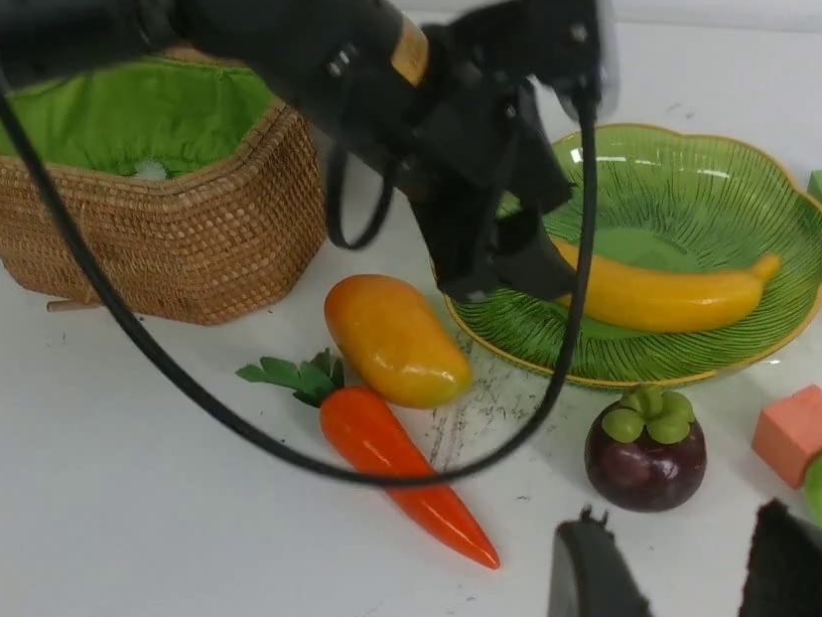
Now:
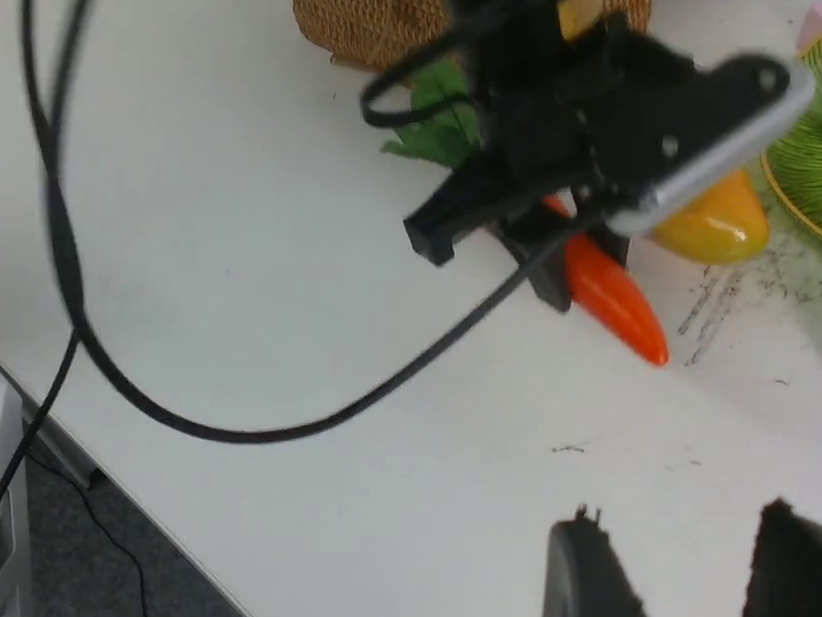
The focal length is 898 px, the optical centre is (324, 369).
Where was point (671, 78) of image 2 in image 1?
moved
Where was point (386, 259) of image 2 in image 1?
[138, 486]
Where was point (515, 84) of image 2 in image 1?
moved
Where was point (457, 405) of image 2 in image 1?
[245, 611]
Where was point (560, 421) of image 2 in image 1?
[343, 597]
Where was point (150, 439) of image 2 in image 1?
out of view
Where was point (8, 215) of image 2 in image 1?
out of view
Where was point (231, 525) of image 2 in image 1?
out of view
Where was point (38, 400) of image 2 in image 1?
out of view
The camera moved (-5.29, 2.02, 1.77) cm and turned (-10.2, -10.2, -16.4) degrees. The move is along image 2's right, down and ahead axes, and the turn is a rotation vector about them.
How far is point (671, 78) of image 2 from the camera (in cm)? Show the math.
In image 1: it moved, so can't triangulate
Depth by eye ≈ 33.4 cm
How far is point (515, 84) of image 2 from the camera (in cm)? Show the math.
In image 1: it moved, so can't triangulate
Depth by eye ≈ 35.6 cm
